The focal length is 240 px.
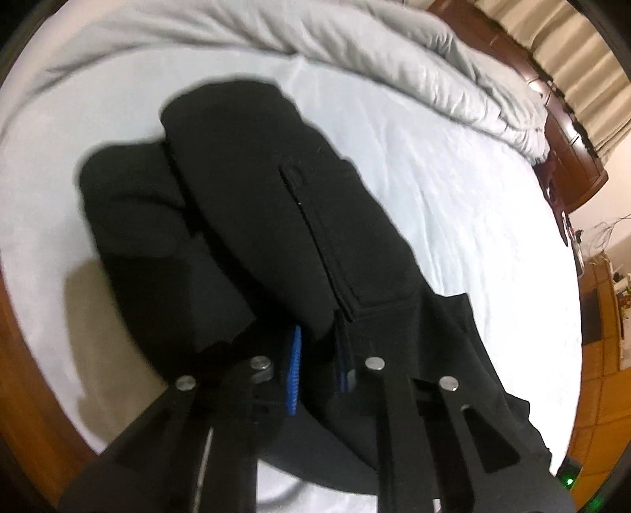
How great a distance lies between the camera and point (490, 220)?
0.394m

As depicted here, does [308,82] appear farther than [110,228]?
Yes

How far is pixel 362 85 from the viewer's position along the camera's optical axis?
0.350 m

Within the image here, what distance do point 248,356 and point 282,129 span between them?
0.149 metres

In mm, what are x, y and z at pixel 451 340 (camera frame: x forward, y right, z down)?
(160, 106, 63)

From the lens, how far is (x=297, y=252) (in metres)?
0.127

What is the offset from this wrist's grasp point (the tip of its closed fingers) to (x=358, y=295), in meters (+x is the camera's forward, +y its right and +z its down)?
(0.007, 0.025, -0.014)

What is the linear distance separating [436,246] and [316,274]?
21.3 centimetres

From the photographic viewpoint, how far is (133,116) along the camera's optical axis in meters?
0.161

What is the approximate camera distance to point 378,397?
65 mm

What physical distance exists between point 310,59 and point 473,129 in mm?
598

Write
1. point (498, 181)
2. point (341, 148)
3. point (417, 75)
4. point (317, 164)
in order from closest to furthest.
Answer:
point (317, 164) < point (341, 148) < point (417, 75) < point (498, 181)

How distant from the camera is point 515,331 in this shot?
1.040 ft

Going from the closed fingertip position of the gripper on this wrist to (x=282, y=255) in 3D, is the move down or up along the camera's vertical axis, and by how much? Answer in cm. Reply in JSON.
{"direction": "up", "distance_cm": 3.7}

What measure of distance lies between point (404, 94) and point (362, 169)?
34.4 centimetres

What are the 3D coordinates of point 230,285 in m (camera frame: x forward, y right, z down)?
(0.130, -0.048, 0.015)

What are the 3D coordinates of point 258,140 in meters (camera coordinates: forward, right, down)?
(0.143, -0.038, -0.078)

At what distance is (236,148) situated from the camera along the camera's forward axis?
0.135 meters

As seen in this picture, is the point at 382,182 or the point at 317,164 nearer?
the point at 317,164

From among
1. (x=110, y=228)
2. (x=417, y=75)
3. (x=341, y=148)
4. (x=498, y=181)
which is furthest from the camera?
(x=498, y=181)

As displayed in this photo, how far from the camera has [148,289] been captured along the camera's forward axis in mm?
111

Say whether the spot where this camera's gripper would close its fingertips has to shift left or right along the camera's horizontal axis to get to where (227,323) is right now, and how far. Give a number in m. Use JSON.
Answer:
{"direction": "left", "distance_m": 0.047}

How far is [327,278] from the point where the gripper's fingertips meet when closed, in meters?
0.025

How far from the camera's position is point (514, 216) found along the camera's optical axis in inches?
19.17

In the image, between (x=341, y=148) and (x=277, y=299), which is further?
(x=341, y=148)

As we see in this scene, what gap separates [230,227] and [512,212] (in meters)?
0.690

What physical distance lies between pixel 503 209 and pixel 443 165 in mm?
249
